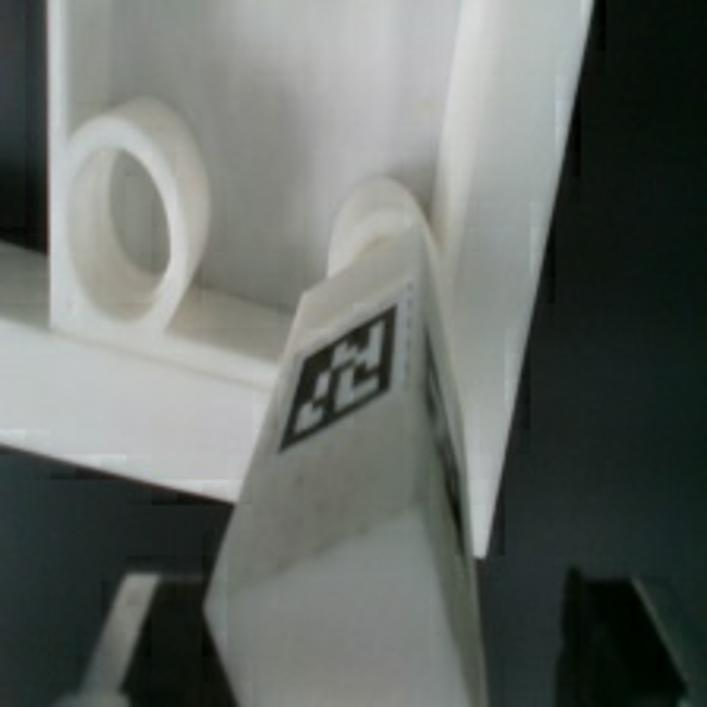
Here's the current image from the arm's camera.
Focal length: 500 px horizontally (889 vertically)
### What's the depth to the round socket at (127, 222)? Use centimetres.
14.8

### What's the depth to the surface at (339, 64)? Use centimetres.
14.3

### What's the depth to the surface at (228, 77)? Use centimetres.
14.2

